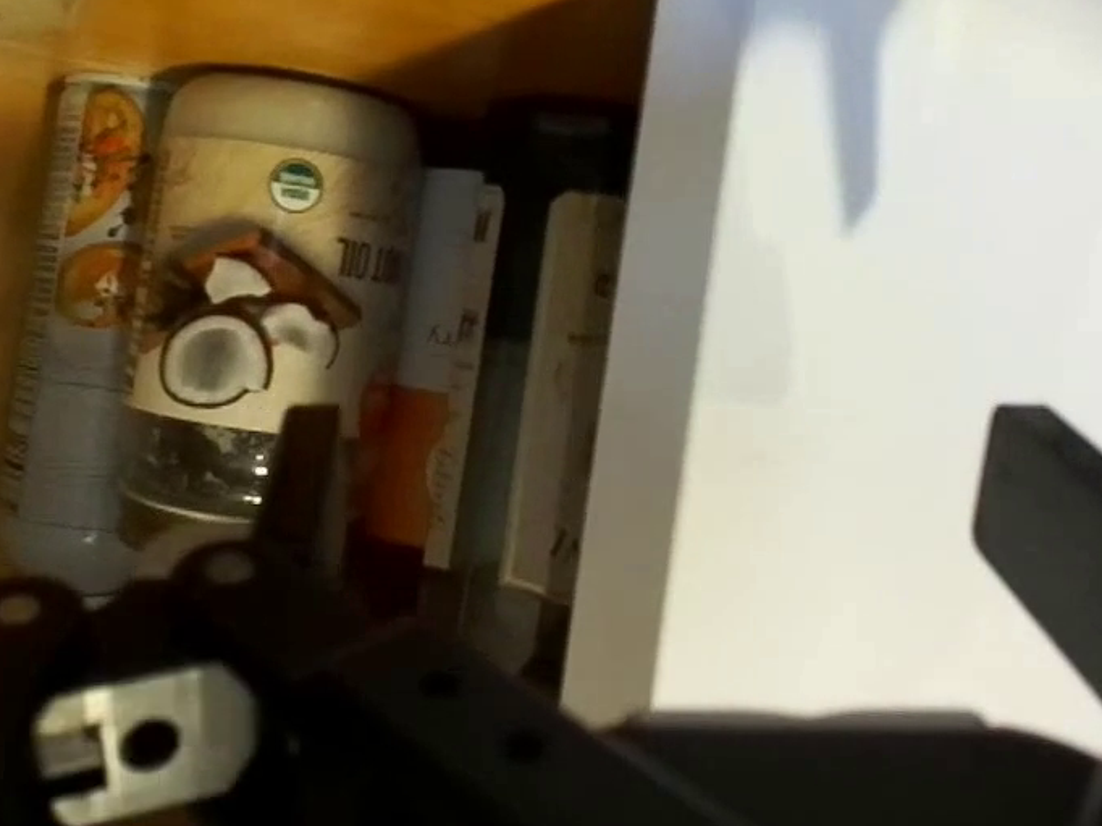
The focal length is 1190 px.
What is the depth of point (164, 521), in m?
0.31
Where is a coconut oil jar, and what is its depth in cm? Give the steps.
Location: (283, 181)
Edge pixels: (137, 300), (398, 334)
Size in pixels = sqrt((398 - 137)^2 + (334 - 300)^2) = 263 px
Actual size: about 7.2 cm
Distance = focal length * actual size / size in pixels = 1190 * 7.2 / 263 = 32.6 cm
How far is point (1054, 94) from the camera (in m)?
0.23
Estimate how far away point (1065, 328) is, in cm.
24.3
